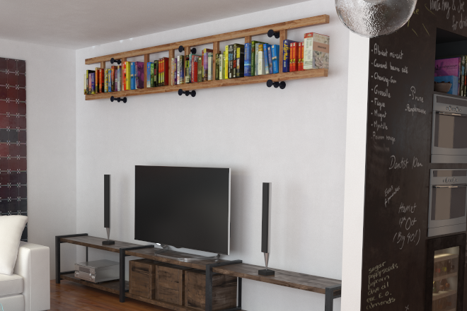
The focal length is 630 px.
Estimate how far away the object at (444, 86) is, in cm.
451.5
